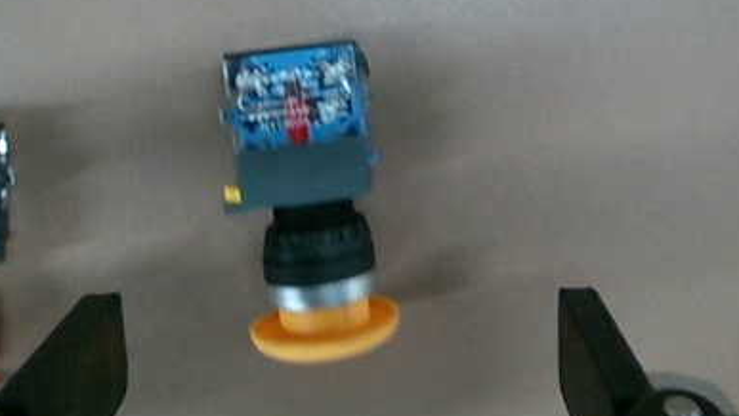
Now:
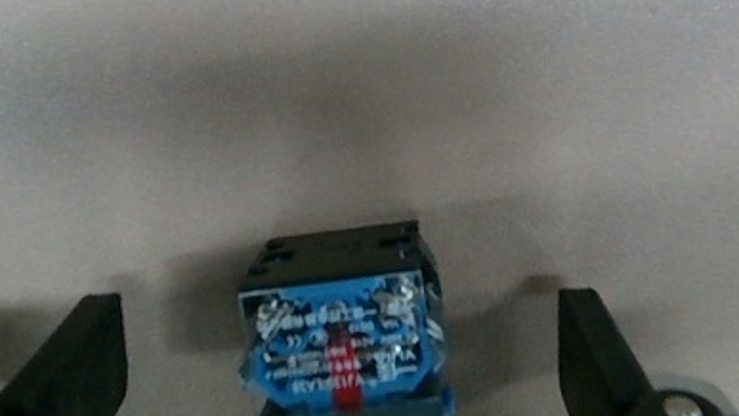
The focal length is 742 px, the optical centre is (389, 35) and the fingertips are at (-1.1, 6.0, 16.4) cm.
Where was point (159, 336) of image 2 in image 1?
[158, 125]
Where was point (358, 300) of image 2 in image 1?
[307, 66]
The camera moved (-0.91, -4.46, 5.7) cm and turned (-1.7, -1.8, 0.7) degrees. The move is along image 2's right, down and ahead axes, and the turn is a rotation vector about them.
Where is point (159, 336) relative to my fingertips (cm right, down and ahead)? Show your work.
Match in image 1: (158, 125)
Lens distortion: small
Without the rotation = (158, 125) rotated by (1.7, 1.8, -0.7) degrees = (185, 105)
Shift in y = 105 - 336 = -231 px
Pixels from centre = 105 - 35 = 70 px
Depth = (focal length × move down - pixels from centre × move ahead) / shift = (742 × (-4.46) - 70 × 5.7) / (-231) = (-3309.32 - 399) / (-231) = -3708.32 / (-231) = 16.1 cm
Right of the camera = (x - centre x) × depth / focal length = (159 - 389) × 16.1 / 742 = -5.0 cm
Down from the camera = (y - centre y) × depth / focal length = (336 - 35) × 16.1 / 742 = 6.5 cm
From the fingertips = (right, down, depth) - fingertips = (-5.0, 6.5, 16.1) - (-1.1, 6.0, 16.4) = (-3.9, 0.5, -0.3) cm
Between the fingers? maybe
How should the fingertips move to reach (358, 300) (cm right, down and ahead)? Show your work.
Match in image 1: (307, 66)
Lens distortion: small
Without the rotation = (307, 66) rotated by (1.7, 1.8, -0.7) degrees = (331, 45)
Shift in y = 45 - 300 = -255 px
Pixels from centre = 45 - 35 = 10 px
Depth = (focal length × move down - pixels from centre × move ahead) / shift = (742 × (-4.46) - 10 × 5.7) / (-255) = (-3309.32 - 57) / (-255) = -3366.32 / (-255) = 13.2 cm
Right of the camera = (x - centre x) × depth / focal length = (358 - 389) × 13.2 / 742 = -0.6 cm
Down from the camera = (y - centre y) × depth / focal length = (300 - 35) × 13.2 / 742 = 4.7 cm
From the fingertips = (right, down, depth) - fingertips = (-0.6, 4.7, 13.2) - (-1.1, 6.0, 16.4) = (0.5, -1.3, -3.2) cm
Between the fingers? maybe
